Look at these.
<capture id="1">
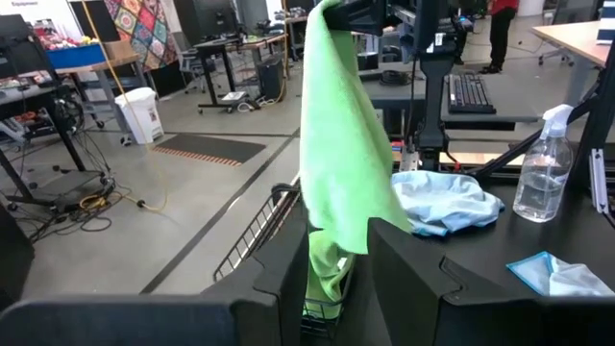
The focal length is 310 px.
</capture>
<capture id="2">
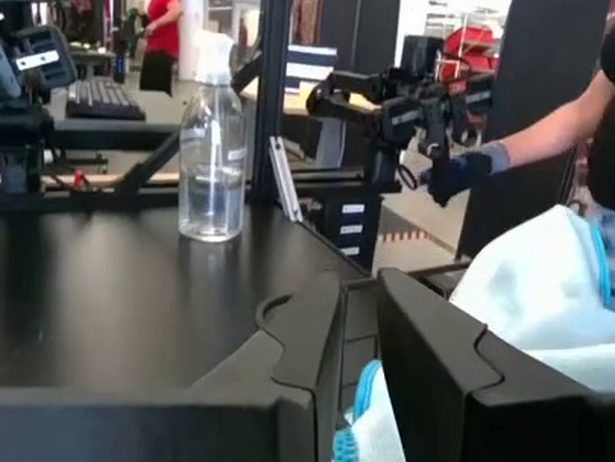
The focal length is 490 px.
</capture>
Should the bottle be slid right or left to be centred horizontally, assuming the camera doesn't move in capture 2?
Right
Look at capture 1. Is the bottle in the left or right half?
Right
